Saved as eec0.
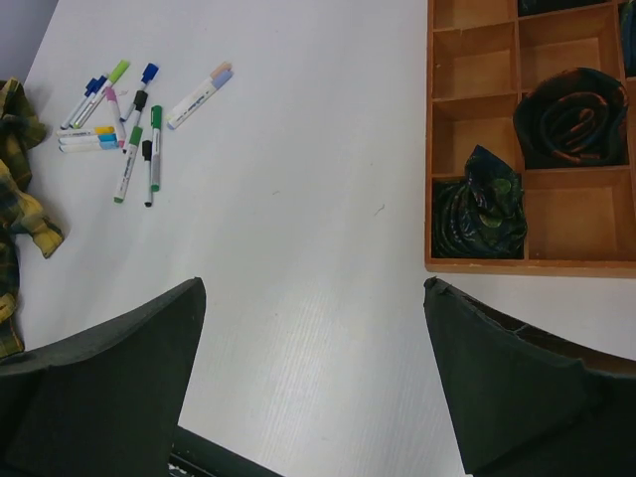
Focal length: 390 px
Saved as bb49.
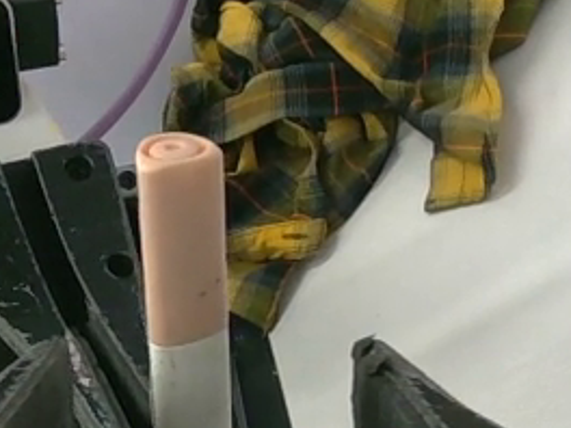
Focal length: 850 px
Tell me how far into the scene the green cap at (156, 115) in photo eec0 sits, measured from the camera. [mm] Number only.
587
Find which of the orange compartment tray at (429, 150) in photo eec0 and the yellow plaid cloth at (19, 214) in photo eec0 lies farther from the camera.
yellow plaid cloth
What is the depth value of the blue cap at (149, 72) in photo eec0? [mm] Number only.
614
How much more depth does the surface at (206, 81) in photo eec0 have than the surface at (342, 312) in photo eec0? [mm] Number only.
137
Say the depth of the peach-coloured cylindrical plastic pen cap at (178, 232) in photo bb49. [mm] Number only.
115
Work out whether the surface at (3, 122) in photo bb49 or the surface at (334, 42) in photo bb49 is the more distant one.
surface at (334, 42) in photo bb49
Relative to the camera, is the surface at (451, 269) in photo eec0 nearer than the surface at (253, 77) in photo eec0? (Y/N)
Y.
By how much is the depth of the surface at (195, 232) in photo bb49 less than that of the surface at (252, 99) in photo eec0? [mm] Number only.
426
